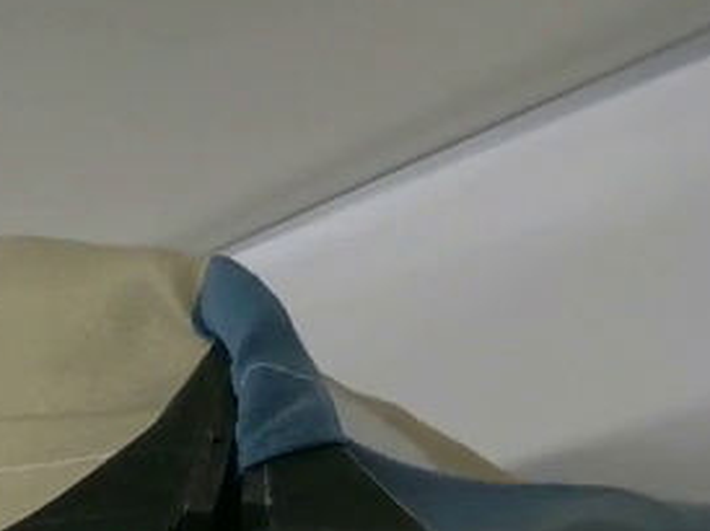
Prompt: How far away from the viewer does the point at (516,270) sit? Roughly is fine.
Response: Roughly 713 mm from the viewpoint.

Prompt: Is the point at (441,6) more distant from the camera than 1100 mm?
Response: No

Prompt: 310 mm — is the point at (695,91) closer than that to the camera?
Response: No

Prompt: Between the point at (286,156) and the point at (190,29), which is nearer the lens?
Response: The nearer one is the point at (190,29).

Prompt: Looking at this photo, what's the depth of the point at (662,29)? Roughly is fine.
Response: Looks like 698 mm.

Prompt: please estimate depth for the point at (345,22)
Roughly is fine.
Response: 670 mm from the camera.

